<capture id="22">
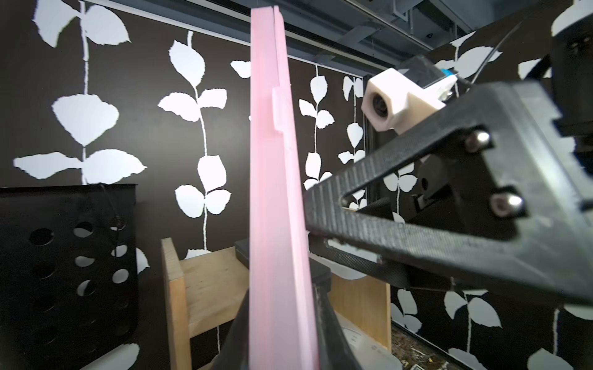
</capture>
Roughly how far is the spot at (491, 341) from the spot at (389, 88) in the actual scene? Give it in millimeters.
Roughly 885 mm.
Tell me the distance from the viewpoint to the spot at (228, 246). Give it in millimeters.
I'd say 592 mm.
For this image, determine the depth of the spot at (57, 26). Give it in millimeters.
401 mm or so.
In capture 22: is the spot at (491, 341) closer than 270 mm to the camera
No
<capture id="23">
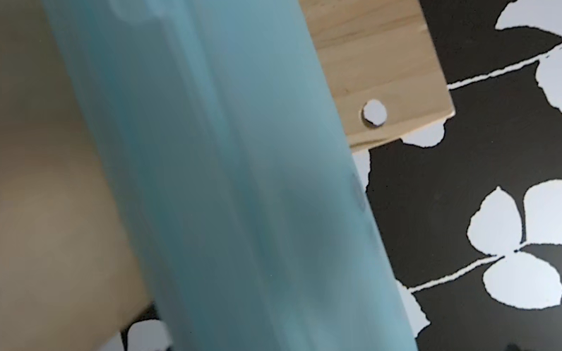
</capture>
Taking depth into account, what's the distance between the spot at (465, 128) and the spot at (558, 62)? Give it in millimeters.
My estimate is 124 mm.
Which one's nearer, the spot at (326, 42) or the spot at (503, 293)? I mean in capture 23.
Going with the spot at (326, 42).
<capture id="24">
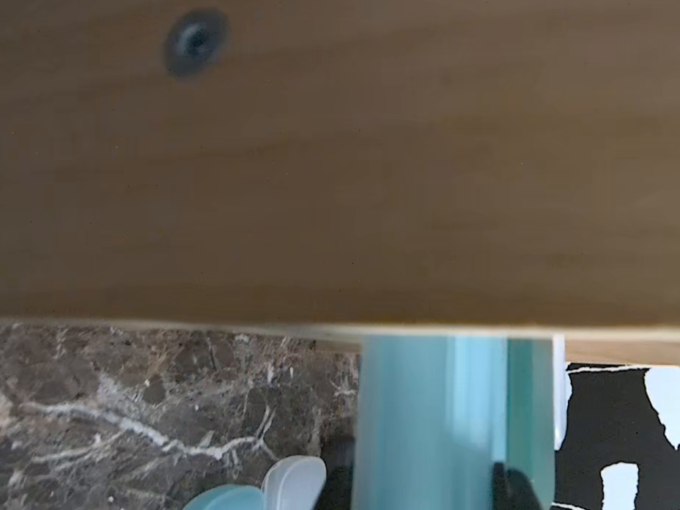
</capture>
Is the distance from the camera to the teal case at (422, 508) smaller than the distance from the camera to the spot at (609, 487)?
Yes
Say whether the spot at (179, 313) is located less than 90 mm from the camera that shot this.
Yes
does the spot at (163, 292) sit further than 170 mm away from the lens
No
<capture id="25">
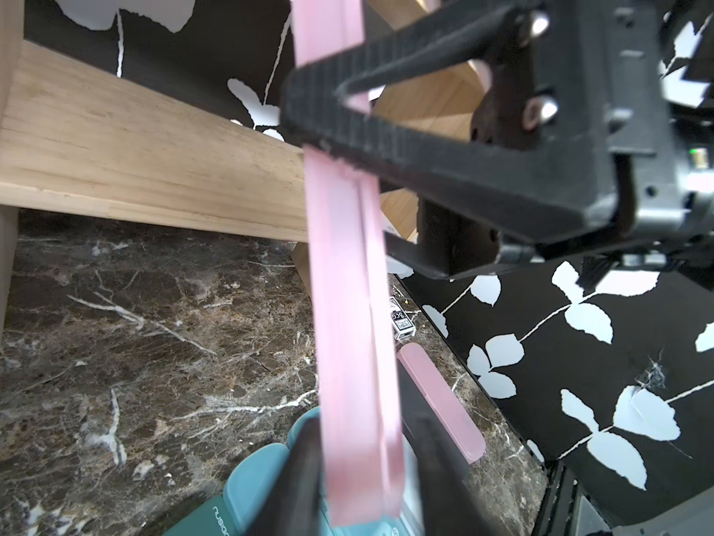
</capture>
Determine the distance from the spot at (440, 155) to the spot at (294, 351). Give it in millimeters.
About 448 mm.
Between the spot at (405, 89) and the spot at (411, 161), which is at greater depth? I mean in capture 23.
I think the spot at (411, 161).
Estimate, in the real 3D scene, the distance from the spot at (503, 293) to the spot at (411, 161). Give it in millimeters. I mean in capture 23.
178 mm or so.
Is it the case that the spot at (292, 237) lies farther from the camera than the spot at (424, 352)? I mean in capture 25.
No
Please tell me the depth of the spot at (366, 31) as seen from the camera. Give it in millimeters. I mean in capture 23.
Around 135 mm.
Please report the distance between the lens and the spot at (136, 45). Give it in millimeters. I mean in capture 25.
Estimated at 401 mm.
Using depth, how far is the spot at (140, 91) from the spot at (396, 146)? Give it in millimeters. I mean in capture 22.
Just about 581 mm.
